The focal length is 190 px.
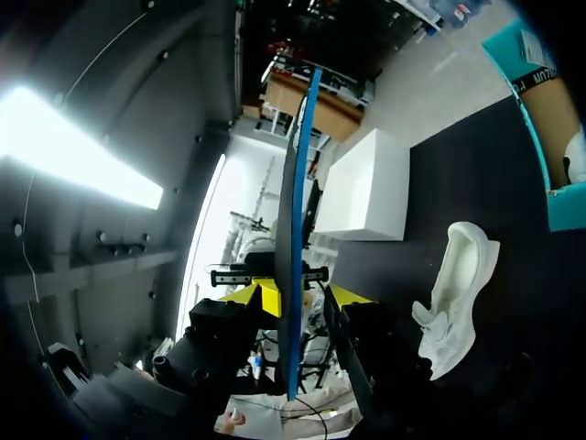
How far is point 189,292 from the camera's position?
426.6 centimetres

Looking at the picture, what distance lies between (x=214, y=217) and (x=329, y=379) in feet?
14.41

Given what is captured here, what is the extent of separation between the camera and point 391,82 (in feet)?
6.88

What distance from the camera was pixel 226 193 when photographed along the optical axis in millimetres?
4837

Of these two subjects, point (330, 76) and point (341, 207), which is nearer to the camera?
point (341, 207)

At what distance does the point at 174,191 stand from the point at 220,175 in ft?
4.26

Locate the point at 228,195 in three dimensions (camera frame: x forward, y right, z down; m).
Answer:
(4.845, -1.724, -0.540)

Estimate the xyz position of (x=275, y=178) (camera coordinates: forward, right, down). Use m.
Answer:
(5.000, -0.509, -0.997)

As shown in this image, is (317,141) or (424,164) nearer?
(424,164)

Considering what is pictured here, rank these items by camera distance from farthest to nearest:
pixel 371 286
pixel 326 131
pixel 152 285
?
pixel 152 285
pixel 326 131
pixel 371 286

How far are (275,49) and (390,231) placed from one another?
133.84 inches

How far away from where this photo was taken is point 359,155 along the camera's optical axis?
0.57 meters

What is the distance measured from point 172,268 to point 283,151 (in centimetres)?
441.5

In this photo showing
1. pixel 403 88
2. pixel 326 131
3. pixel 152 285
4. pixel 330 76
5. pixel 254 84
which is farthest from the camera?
pixel 254 84

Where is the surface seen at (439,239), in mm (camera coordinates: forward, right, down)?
(347, 325, 52)

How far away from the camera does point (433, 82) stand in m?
1.22

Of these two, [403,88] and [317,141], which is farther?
[317,141]

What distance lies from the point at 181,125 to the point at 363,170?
4.27 meters

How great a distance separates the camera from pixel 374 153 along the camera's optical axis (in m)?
0.47

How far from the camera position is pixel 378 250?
0.57 metres

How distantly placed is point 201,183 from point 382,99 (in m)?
4.53

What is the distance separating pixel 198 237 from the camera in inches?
176.99

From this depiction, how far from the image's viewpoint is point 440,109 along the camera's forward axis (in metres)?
1.16
